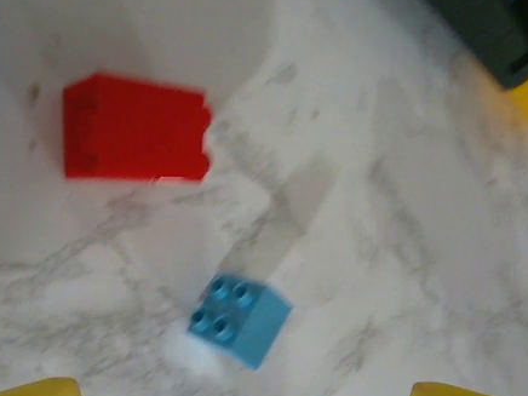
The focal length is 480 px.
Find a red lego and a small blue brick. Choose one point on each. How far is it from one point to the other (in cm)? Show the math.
Red lego: at (130, 128), depth: about 14.7 cm
Small blue brick: at (240, 316), depth: about 19.0 cm
Offset across the image: about 7.2 cm
Depth offset = 19.0 - 14.7 = 4.3 cm
Distance = sqrt(offset across the image^2 + depth offset^2) = sqrt(7.2^2 + 4.3^2) = 8.4 cm
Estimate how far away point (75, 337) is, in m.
0.177
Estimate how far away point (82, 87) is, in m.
0.147
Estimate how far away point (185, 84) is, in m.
0.191
